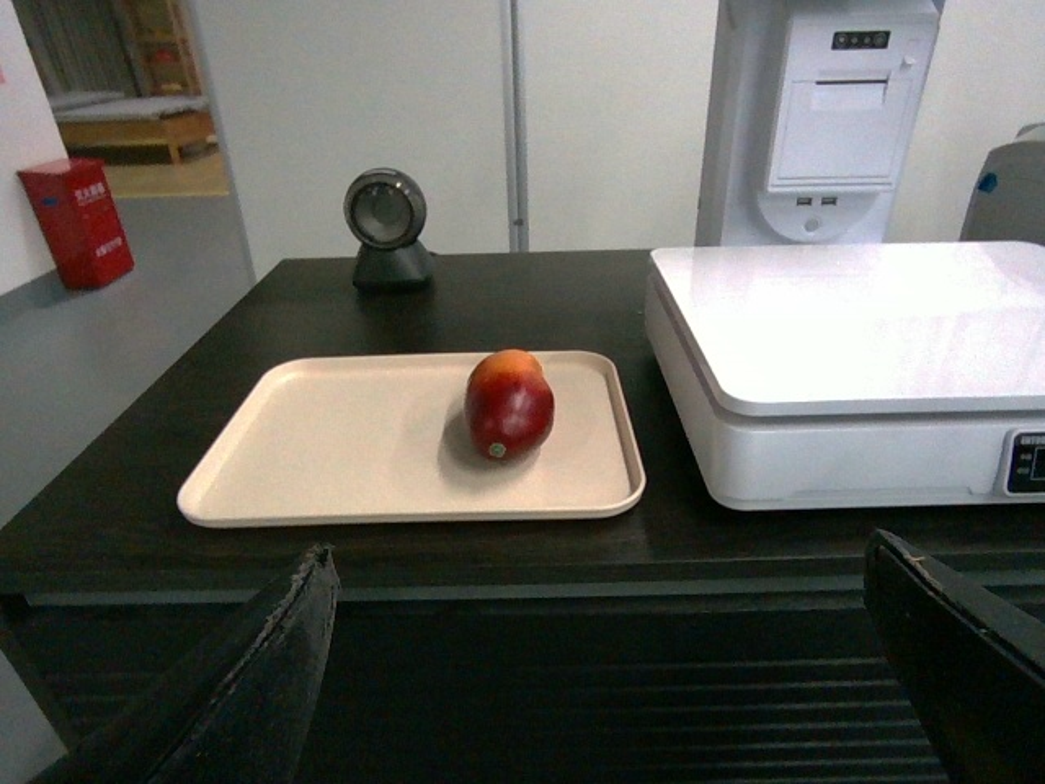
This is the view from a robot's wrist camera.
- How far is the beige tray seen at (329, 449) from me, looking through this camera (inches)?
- 19.0 inches
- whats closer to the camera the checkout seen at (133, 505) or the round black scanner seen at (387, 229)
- the checkout
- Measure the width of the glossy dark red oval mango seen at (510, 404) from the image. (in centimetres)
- 6.5 centimetres
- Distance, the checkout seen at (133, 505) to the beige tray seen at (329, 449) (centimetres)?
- 13.1 centimetres
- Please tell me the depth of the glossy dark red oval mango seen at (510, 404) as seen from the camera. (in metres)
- 0.441 metres
